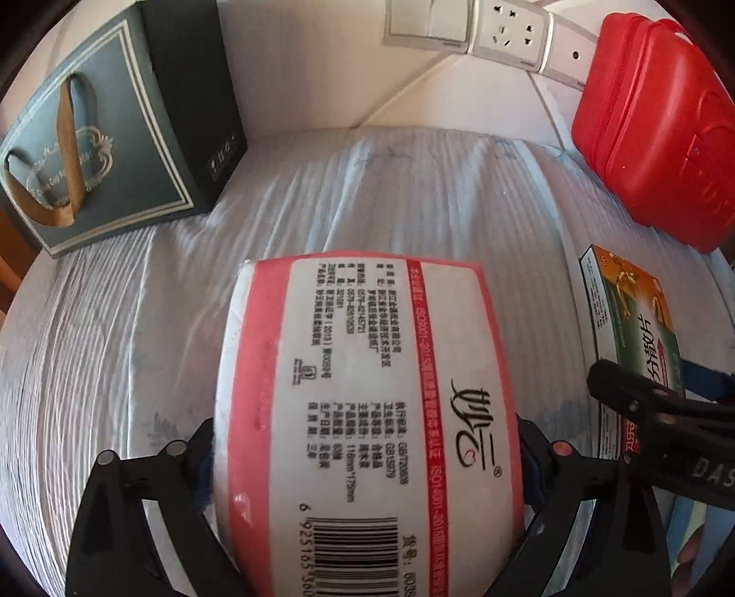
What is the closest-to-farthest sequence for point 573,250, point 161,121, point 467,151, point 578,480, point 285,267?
1. point 578,480
2. point 285,267
3. point 161,121
4. point 573,250
5. point 467,151

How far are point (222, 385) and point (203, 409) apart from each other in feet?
0.190

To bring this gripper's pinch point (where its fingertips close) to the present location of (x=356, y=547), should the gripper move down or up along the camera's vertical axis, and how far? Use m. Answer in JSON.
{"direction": "down", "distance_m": 0.019}

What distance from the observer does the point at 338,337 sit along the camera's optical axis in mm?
74

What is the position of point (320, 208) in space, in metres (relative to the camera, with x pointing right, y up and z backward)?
(-0.029, 0.064, -0.170)

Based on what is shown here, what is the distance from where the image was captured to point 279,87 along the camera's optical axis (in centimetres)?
19.6

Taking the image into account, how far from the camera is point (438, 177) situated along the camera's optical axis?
0.620 feet

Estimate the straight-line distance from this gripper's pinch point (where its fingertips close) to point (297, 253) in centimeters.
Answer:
7.9

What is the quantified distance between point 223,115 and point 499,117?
10.69 inches

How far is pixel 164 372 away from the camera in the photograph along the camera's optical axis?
0.375 ft

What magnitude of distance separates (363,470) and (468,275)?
67 mm

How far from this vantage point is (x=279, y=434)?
2.41 inches

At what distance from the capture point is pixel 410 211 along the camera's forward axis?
168mm

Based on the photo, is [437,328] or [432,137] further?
[432,137]

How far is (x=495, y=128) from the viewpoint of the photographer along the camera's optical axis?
23.9 cm

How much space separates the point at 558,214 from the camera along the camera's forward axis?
0.173 metres

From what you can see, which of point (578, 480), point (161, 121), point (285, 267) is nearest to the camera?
point (578, 480)

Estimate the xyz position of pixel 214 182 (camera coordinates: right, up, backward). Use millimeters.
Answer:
(-117, 98, -179)

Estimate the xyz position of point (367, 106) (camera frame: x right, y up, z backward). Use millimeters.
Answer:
(1, 199, -224)

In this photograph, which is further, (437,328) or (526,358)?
(526,358)

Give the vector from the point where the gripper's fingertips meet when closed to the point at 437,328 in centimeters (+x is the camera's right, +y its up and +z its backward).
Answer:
(2.0, 3.0, 5.3)

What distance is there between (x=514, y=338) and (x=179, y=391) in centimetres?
16.5

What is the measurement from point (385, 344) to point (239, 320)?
43 mm

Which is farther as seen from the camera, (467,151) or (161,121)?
(467,151)

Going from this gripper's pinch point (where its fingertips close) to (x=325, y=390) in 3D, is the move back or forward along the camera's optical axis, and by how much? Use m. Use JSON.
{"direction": "back", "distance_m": 0.063}

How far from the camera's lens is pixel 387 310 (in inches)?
3.12

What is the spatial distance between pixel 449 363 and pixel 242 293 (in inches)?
2.52
